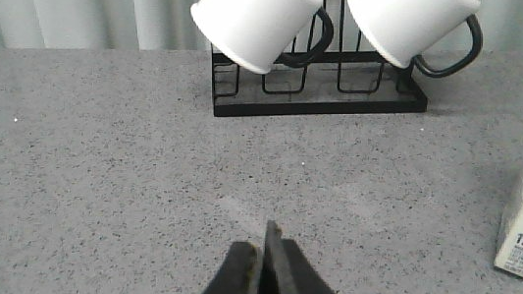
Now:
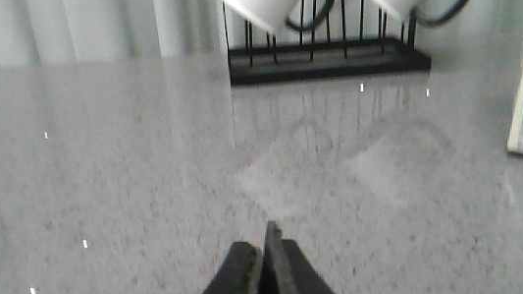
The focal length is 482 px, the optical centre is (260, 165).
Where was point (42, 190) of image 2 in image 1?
[5, 288]
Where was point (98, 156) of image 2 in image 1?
[67, 231]
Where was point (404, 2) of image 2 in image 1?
[407, 49]
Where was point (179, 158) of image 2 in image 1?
[154, 244]
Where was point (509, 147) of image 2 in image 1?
[496, 264]
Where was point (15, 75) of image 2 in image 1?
out of view
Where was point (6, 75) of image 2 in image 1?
out of view
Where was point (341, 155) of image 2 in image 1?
[325, 255]
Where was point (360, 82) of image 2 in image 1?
[351, 123]
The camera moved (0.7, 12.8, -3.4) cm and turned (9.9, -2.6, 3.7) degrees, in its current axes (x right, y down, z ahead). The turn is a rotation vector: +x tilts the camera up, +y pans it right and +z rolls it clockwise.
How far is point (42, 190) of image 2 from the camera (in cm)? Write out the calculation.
In image 1: (5, 288)
Lens distortion: small
With the camera's turn undone = (5, 288) rotated by (-9.9, 2.6, -3.7) degrees = (29, 394)
Shift in y = 394 - 190 = 204 px
Pixels from centre = 394 - 165 = 229 px
Depth = (focal length · move down - pixels from centre · move ahead) / shift = (482 · 12.8 - 229 · (-3.4)) / 204 = (6169.6 - (-778.6)) / 204 = 6948.2 / 204 = 34.1 cm
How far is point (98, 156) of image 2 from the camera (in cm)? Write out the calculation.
In image 1: (67, 231)
Lens distortion: small
With the camera's turn undone = (67, 231) rotated by (-9.9, 2.6, -3.7) degrees = (92, 329)
Shift in y = 329 - 156 = 173 px
Pixels from centre = 329 - 165 = 164 px
Depth = (focal length · move down - pixels from centre · move ahead) / shift = (482 · 12.8 - 164 · (-3.4)) / 173 = (6169.6 - (-557.6)) / 173 = 6727.2 / 173 = 38.9 cm
